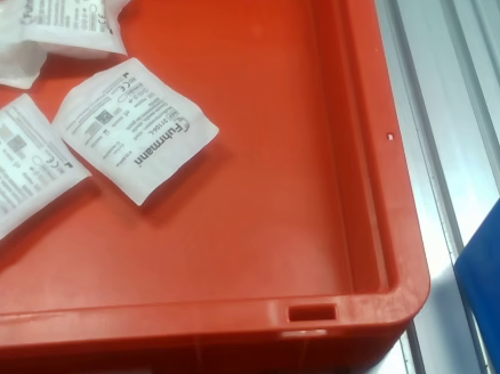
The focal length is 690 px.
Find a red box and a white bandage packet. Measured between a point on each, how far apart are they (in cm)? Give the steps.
Red box: pixel (276, 258), depth ≈ 41.1 cm
White bandage packet: pixel (123, 121), depth ≈ 41.8 cm
Gap in the image plane ≈ 12.3 cm
Depth gap = 41.8 - 41.1 = 0.7 cm
Straight-line distance = √(gap in the image plane² + depth gap²) = √(12.3² + 0.7²) = 12.3 cm
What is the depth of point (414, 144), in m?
0.451
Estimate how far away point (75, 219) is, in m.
0.419
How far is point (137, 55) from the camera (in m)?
0.479
